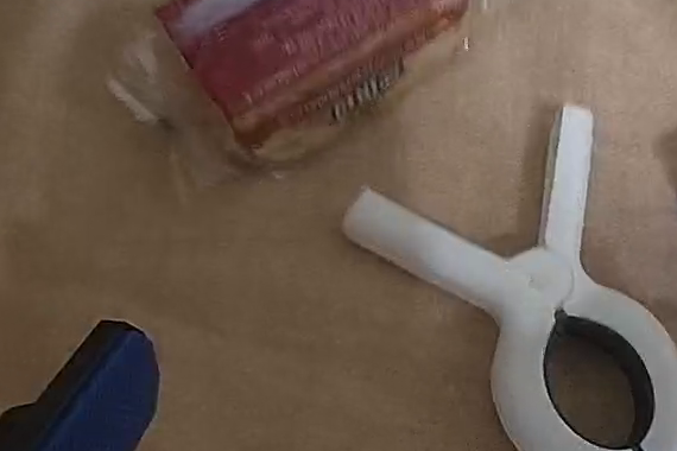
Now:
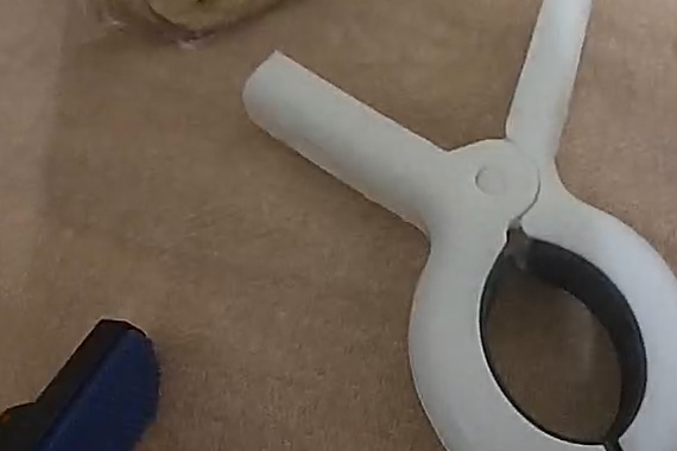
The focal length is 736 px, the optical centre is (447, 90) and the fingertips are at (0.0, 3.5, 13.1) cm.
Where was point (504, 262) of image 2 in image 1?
[552, 334]
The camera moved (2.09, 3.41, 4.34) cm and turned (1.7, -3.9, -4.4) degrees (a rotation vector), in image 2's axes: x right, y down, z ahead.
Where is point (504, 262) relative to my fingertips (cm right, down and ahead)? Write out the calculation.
Same point in image 1: (552, 334)
Lens distortion: too large to triangulate
Estimated depth ≈ 11.1 cm
Right of the camera = (x − centre x) × depth ÷ focal length = (504 − 447) × 11.1 ÷ 736 = 0.9 cm
Down from the camera = (y − centre y) × depth ÷ focal length = (262 − 90) × 11.1 ÷ 736 = 2.6 cm
From the fingertips = (right, down, depth) − fingertips = (0.9, 2.6, 11.1) − (0.0, 3.5, 13.1) = (0.9, -0.9, -2.0) cm
Would the fingertips close on that exact spot? maybe
